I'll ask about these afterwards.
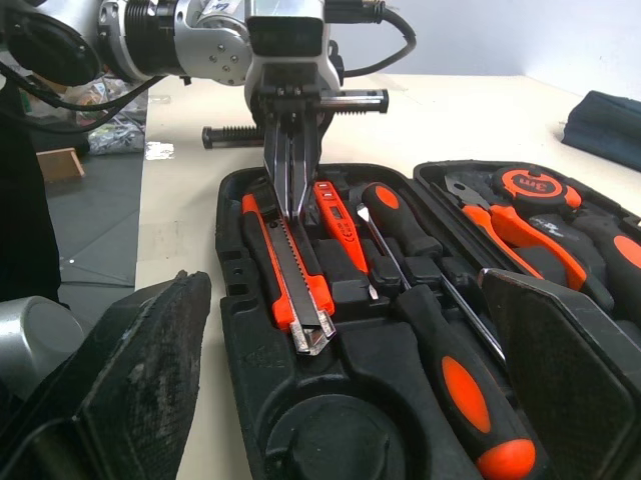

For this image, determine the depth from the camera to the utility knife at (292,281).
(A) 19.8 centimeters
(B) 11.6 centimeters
A
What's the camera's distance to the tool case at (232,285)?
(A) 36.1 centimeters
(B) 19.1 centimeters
B
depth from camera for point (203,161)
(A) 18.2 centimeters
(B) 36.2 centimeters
B
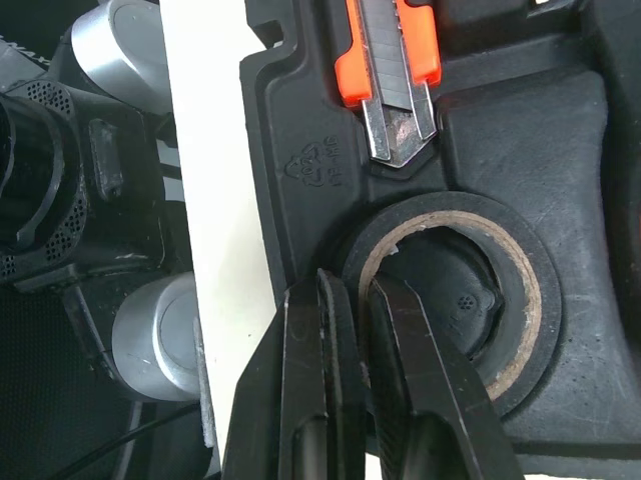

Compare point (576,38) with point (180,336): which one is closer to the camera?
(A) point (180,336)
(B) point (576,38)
B
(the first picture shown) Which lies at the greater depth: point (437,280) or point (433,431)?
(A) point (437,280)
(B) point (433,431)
A
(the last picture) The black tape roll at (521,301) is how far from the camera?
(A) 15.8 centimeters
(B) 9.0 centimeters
B
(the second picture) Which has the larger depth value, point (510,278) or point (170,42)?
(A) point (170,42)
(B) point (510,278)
A
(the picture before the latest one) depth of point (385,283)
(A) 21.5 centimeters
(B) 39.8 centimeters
A
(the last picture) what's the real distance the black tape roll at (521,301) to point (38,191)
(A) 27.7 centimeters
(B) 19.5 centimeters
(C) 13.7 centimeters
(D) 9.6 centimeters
A
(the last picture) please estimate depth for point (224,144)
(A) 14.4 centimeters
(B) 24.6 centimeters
A
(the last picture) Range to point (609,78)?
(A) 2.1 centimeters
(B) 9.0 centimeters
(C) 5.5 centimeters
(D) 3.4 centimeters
B
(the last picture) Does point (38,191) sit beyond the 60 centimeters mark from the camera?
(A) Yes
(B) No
B
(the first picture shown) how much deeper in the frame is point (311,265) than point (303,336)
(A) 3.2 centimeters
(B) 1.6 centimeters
A
